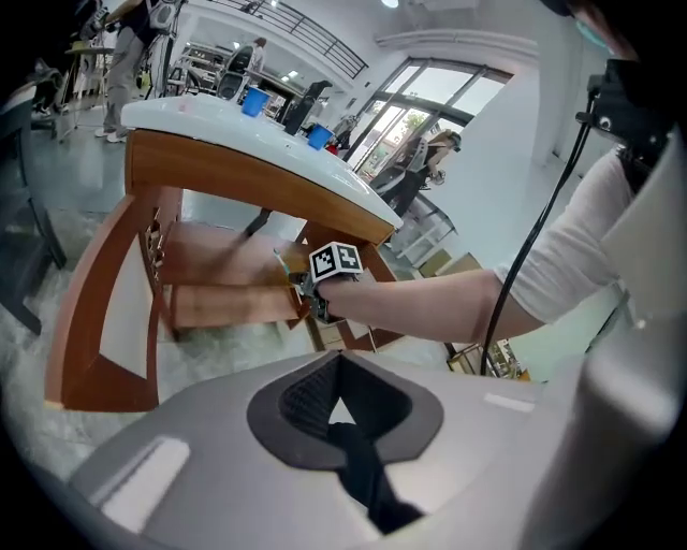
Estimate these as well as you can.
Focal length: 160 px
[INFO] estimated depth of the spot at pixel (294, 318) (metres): 0.76
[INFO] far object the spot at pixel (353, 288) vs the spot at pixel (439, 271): spot at pixel (439, 271)
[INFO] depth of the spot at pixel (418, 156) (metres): 1.29
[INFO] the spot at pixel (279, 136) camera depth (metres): 0.36
